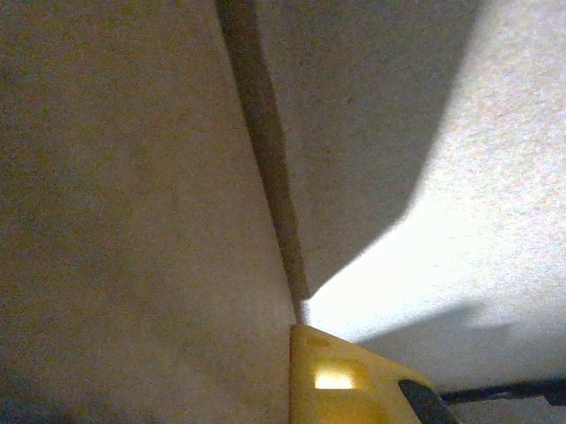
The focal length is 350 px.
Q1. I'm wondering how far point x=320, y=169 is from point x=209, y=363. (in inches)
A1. 2.4 in.

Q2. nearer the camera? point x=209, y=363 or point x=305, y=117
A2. Point x=209, y=363.

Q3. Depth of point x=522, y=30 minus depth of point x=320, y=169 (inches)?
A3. -0.9 in.

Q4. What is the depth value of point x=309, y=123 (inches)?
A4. 3.1 in.

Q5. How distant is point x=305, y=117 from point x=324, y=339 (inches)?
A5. 2.0 in.

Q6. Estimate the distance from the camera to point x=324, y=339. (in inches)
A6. 3.2 in.

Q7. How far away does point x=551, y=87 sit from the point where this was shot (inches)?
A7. 2.9 in.

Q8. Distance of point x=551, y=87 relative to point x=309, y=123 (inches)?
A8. 2.1 in.

